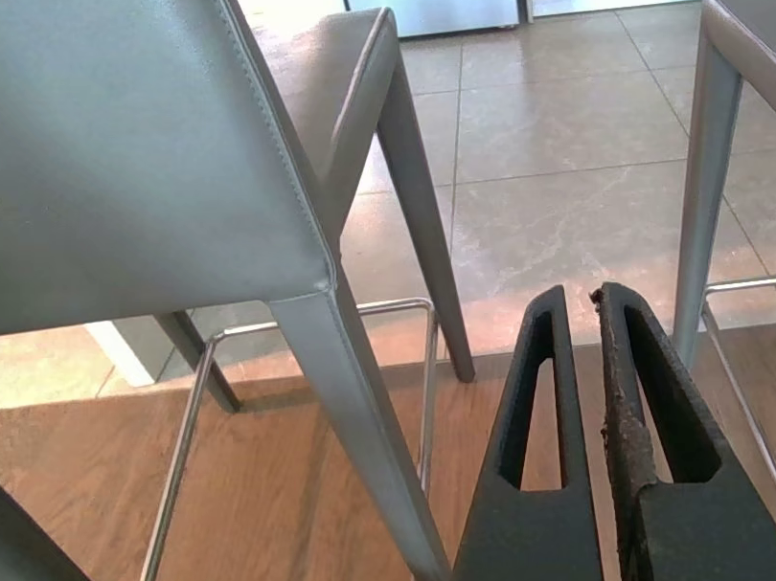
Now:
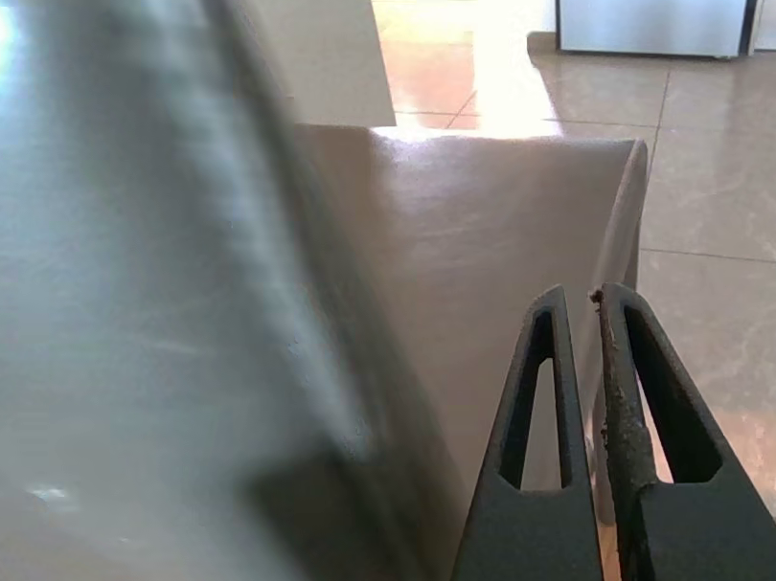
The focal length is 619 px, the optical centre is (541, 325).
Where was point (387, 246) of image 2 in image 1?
hidden
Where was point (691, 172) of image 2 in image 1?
[494, 119]
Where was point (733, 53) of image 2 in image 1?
[514, 21]
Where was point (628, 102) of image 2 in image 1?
[430, 75]
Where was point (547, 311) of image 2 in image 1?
on the gripper
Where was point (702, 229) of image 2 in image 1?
[510, 159]
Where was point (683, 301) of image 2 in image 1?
[503, 215]
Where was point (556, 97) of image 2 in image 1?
hidden
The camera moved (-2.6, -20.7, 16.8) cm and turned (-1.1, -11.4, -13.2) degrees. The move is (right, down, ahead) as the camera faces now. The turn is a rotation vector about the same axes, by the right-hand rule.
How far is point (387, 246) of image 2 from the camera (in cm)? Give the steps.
In image 1: hidden, so can't triangulate
Depth ≈ 35.7 cm
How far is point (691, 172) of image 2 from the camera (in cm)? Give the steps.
In image 1: (494, 119)
Lens distortion: small
Corrected for the turn = (494, 119) rotated by (1.1, 11.4, 13.2) degrees = (668, 112)
Disparity in y = 112 - 172 = -60 px
Pixels from centre = 112 - 325 = -213 px
Depth = (focal length · move down - pixels from centre · move ahead) / disparity = (619 · (-20.7) - (-213) · 16.8) / (-60) = (-12813.3 - (-3578.4)) / (-60) = -9234.9 / (-60) = 153.9 cm
